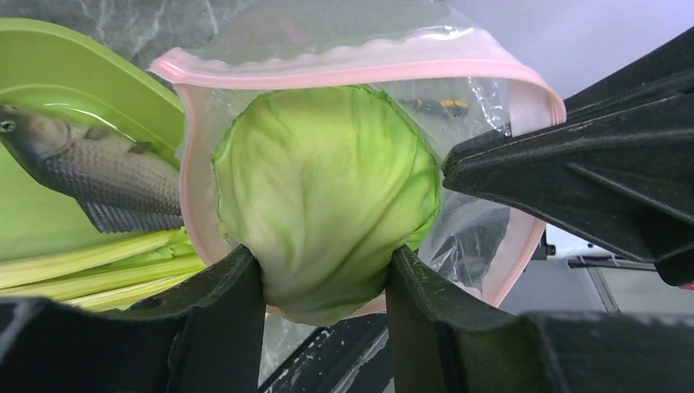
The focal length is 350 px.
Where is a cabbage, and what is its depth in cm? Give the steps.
Pixel: (326, 169)
Opposite edges: (242, 242), (417, 136)
Span in the image = √((417 − 242)² + (242 − 136)²) = 205 px
Actual span ≈ 6.9 cm
Depth = focal length × actual span / span in the image = 350 × 6.9 / 205 = 11.8 cm
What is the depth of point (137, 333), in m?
0.049
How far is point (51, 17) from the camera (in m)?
0.306
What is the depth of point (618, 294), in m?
0.812
